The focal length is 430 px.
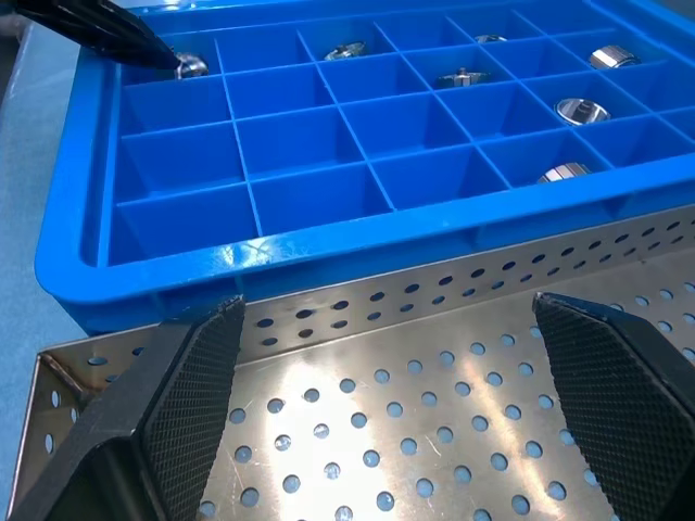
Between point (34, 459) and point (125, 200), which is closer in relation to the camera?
point (34, 459)

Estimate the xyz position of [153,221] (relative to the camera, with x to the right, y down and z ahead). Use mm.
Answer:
(-84, -17, 196)

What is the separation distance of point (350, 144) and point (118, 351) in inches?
5.85

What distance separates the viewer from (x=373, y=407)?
178mm

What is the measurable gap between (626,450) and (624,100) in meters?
0.264

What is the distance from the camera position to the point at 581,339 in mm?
84

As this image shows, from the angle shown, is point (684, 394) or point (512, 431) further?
point (512, 431)

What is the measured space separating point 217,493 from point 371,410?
66 mm

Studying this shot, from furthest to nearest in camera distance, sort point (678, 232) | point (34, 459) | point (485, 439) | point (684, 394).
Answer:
1. point (678, 232)
2. point (485, 439)
3. point (34, 459)
4. point (684, 394)

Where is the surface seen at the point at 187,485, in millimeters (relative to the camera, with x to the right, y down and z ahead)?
(-25, 37, 70)

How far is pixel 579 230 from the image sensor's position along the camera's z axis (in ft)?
0.615

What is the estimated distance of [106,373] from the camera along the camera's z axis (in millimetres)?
160

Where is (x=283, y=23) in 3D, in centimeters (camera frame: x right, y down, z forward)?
(-3.9, -16.7, 30.4)

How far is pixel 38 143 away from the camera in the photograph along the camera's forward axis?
0.927 feet

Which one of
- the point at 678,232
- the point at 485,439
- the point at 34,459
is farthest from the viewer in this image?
the point at 678,232

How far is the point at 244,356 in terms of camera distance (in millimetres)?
183

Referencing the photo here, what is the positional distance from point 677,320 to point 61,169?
0.288 meters

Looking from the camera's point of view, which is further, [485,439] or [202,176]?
[202,176]

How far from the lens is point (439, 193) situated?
243 millimetres

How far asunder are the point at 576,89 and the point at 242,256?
0.257 m

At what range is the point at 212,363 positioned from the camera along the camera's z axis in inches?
3.22

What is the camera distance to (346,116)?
24.9 centimetres

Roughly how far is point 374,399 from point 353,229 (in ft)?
0.241
